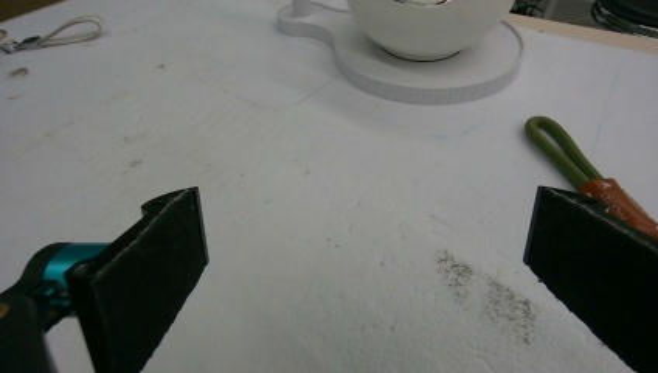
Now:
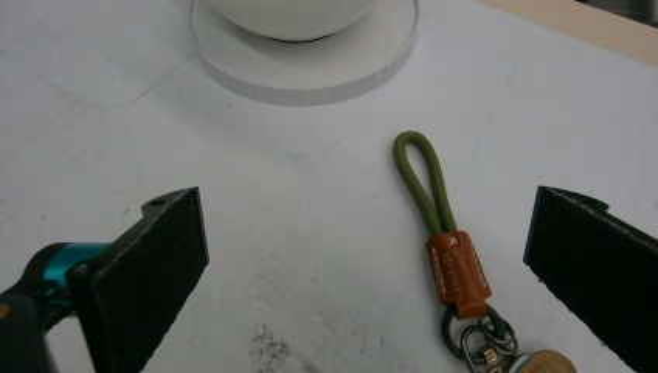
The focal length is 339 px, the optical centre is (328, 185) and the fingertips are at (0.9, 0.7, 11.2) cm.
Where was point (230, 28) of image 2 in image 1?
[372, 53]
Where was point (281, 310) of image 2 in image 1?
[456, 240]
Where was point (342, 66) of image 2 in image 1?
[468, 74]
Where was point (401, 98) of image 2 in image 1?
[520, 99]
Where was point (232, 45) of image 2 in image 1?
[374, 64]
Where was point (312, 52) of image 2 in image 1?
[441, 66]
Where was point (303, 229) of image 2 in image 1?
[460, 184]
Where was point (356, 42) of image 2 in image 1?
[475, 59]
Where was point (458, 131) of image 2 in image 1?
[579, 119]
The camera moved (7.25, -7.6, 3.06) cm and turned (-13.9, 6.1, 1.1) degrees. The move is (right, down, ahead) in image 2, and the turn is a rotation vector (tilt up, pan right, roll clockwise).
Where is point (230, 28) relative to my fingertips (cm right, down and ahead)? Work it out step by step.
Match in image 1: (372, 53)
Lens distortion: small
Corrected for the turn = (372, 53) rotated by (13.9, -6.1, -1.1) degrees = (335, -53)
Parallax in x = 335 - 230 = 105 px
Pixels from centre = 335 - 328 = 7 px
Depth = (focal length * move right - pixels from centre * move ahead) / parallax = (339 * 7.25 - 7 * 3.06) / 105 = (2457.75 - 21.42) / 105 = 2436.33 / 105 = 23.2 cm
Right of the camera = (x - centre x) * depth / focal length = (230 - 328) * 23.2 / 339 = -6.7 cm
Down from the camera = (y - centre y) * depth / focal length = (28 - 185) * 23.2 / 339 = -10.7 cm
Offset = (right, down, depth) - fingertips = (-6.7, -10.7, 23.2) - (0.9, 0.7, 11.2) = (-7.6, -11.4, 12.0) cm
Between the fingers? no
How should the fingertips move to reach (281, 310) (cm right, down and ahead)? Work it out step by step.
Match in image 1: (456, 240)
Lens distortion: small
Corrected for the turn = (456, 240) rotated by (13.9, -6.1, -1.1) degrees = (415, 155)
Parallax in y = 155 - 310 = -155 px
Pixels from centre = 155 - 185 = -30 px
Depth = (focal length * move down - pixels from centre * move ahead) / parallax = (339 * (-7.6) - (-30) * 3.06) / (-155) = (-2576.4 - (-91.8)) / (-155) = -2484.6 / (-155) = 16.0 cm
Right of the camera = (x - centre x) * depth / focal length = (281 - 328) * 16.0 / 339 = -2.2 cm
Down from the camera = (y - centre y) * depth / focal length = (310 - 185) * 16.0 / 339 = 5.9 cm
Offset = (right, down, depth) - fingertips = (-2.2, 5.9, 16.0) - (0.9, 0.7, 11.2) = (-3.1, 5.2, 4.8) cm
Between the fingers? no
